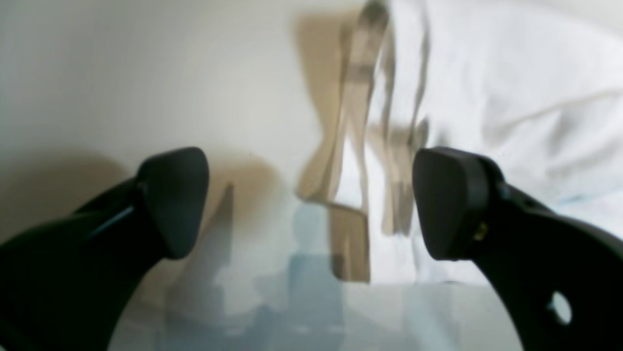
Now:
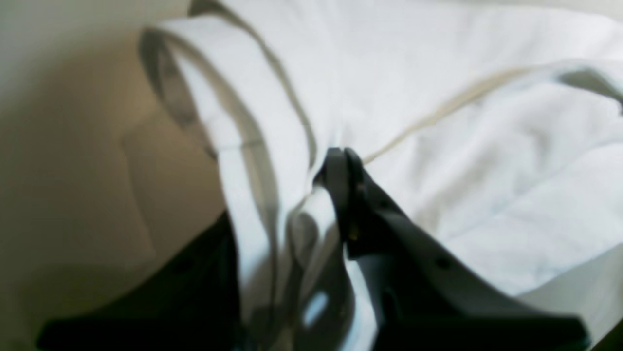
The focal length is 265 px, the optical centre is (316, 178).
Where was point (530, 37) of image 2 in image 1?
out of view
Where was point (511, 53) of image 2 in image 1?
out of view
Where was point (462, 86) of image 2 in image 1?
[592, 95]
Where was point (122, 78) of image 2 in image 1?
[322, 49]
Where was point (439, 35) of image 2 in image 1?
[576, 48]
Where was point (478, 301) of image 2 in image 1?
on the gripper
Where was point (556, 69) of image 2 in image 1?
out of view
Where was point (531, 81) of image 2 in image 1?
out of view
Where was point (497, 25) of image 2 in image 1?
out of view
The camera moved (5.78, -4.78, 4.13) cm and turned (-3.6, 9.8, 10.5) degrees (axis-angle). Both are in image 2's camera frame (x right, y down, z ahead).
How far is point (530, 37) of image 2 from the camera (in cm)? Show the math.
Same point in image 1: out of view, so can't triangulate
Depth by eye ≈ 19.8 cm
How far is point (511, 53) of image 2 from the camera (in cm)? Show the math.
Same point in image 1: out of view, so can't triangulate
Depth by eye ≈ 19.5 cm
